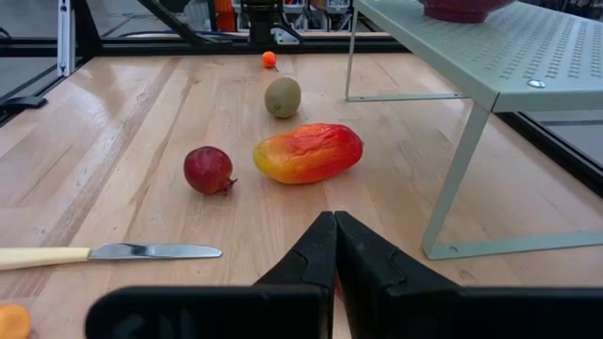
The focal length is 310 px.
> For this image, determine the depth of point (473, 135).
Looks like 7.7 in.
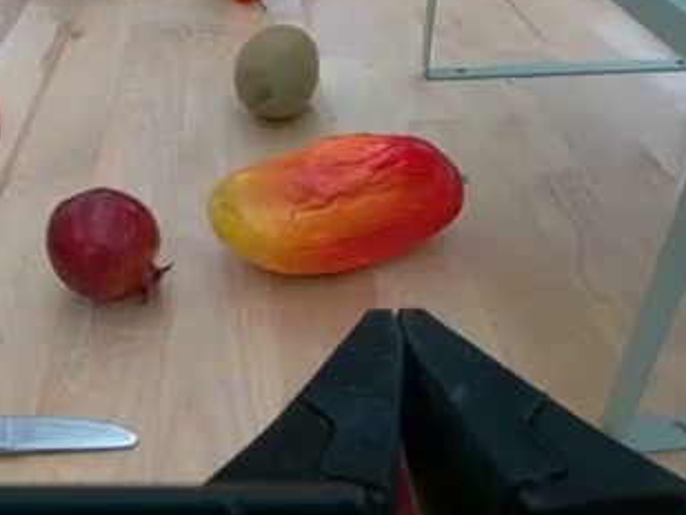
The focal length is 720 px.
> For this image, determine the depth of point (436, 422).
Looks like 3.2 in.
